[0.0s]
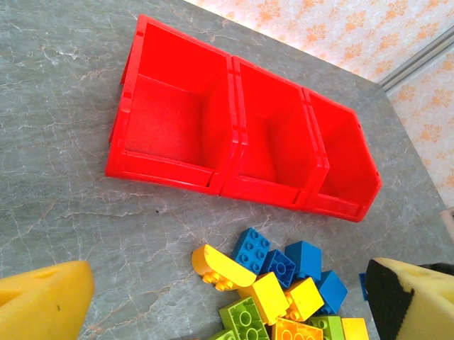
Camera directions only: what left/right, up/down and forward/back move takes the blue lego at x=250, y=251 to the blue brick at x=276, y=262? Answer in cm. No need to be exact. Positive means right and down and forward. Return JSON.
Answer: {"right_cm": 3, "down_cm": 2, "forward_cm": 1}
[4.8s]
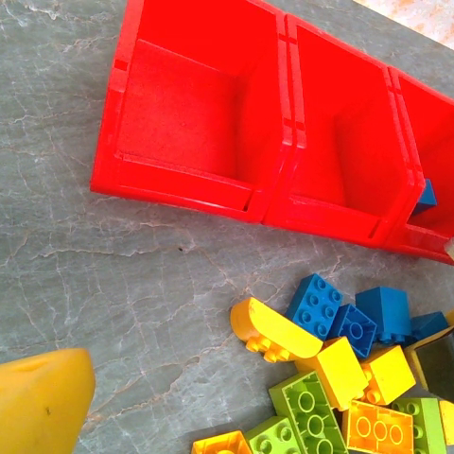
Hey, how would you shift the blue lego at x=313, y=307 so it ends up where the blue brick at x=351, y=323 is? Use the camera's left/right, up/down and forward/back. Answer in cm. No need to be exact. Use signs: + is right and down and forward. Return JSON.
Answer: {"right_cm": 3, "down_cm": 2, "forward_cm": 1}
